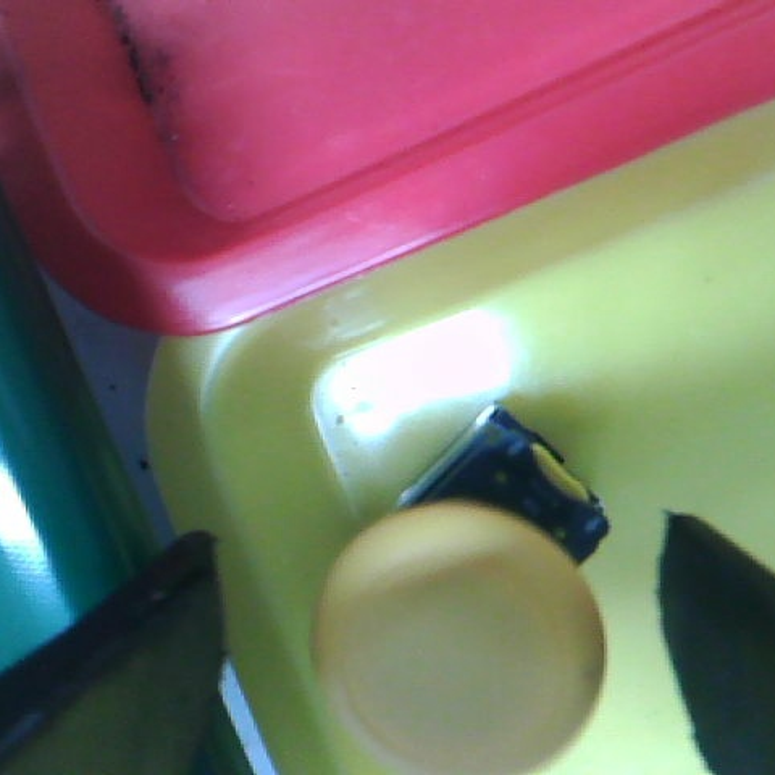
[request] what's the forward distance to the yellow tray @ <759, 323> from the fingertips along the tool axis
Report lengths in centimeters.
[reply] 5.8 cm
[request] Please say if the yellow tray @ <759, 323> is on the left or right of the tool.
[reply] right
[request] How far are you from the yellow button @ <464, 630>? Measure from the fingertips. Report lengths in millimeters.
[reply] 17 mm
